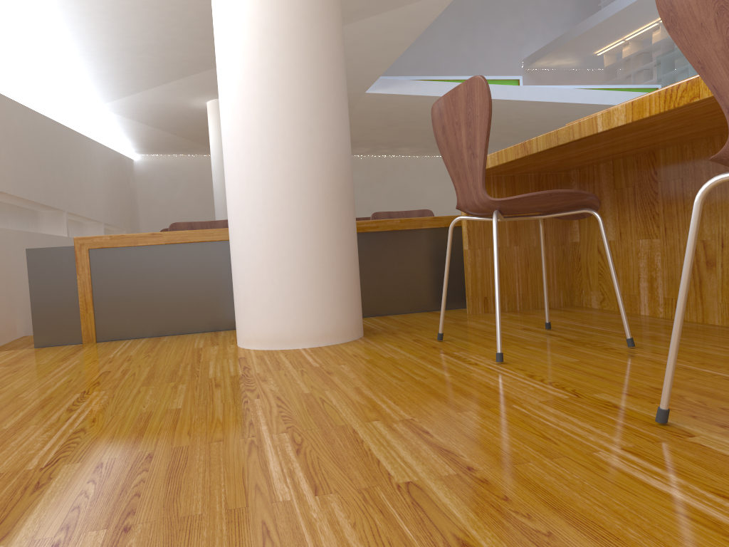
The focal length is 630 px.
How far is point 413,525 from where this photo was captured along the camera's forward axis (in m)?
0.68

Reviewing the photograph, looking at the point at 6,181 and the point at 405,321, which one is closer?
the point at 405,321

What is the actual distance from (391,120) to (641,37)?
5.78 metres

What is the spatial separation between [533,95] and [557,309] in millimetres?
7806

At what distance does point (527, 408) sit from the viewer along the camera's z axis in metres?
1.10

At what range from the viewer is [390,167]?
45.8ft

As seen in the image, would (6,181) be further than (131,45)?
No

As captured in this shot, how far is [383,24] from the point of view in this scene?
269 inches

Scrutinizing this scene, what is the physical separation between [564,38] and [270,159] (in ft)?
41.4

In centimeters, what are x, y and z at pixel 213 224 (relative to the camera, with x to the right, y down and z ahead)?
(-82, -26, 341)

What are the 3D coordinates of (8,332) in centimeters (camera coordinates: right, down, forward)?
(-246, 41, 436)

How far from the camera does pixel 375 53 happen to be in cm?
767

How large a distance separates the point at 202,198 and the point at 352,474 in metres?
12.8

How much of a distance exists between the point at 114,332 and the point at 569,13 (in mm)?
15113

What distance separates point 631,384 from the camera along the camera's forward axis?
1.23m

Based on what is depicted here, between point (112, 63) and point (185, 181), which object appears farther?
point (185, 181)

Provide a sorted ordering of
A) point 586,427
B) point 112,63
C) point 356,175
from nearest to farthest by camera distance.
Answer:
point 586,427 < point 112,63 < point 356,175

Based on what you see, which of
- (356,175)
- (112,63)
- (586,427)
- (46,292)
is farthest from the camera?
(356,175)

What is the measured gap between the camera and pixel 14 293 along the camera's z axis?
4.56m

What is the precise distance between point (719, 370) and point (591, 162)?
1168mm

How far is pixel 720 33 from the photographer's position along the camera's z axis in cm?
81

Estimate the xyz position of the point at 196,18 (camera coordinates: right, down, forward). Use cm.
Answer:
(-160, -241, 598)

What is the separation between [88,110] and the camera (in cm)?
874
